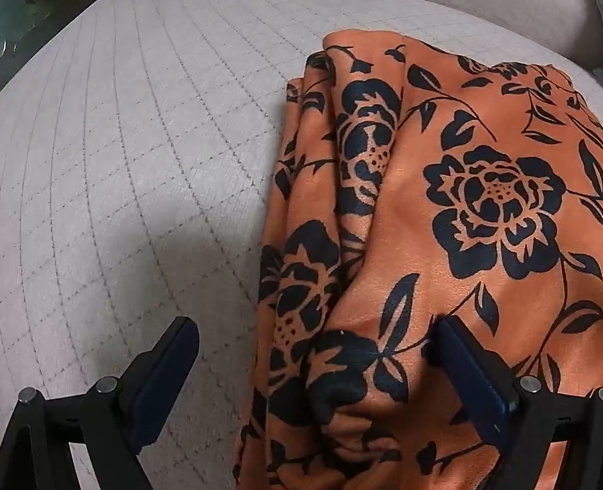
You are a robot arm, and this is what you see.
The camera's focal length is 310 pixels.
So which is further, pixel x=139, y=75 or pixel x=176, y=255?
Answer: pixel x=139, y=75
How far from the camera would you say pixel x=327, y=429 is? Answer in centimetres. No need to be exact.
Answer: 8
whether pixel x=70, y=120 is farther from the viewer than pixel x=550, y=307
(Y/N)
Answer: Y
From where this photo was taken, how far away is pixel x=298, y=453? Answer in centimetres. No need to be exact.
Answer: 9
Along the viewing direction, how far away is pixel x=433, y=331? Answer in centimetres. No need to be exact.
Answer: 10
